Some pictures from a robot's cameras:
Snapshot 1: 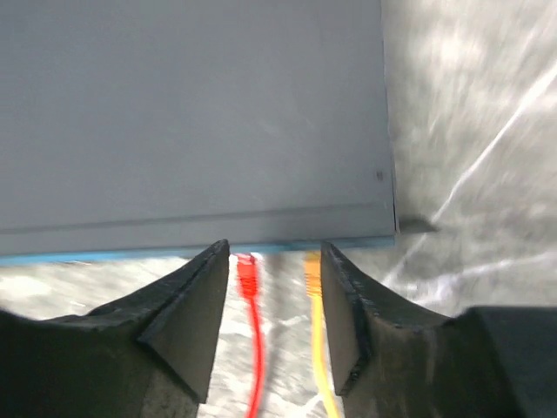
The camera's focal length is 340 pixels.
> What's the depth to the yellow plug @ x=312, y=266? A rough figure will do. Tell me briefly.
In this image, the depth of the yellow plug @ x=312, y=266 is roughly 0.18 metres.
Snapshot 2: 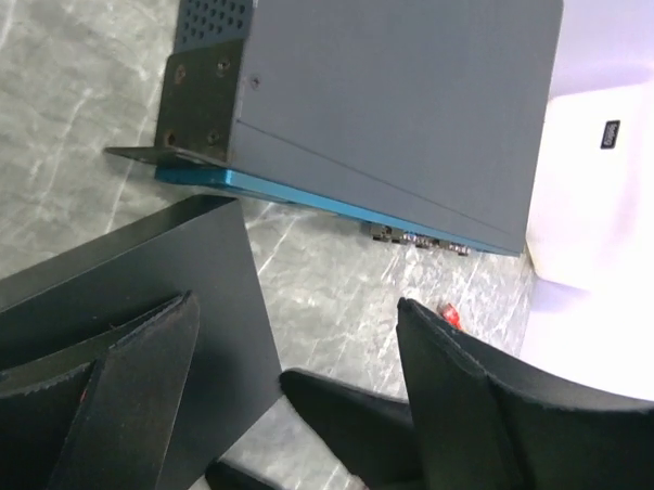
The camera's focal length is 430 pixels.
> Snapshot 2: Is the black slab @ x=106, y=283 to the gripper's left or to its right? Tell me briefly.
Compared with the jaws, the black slab @ x=106, y=283 is off to the left.
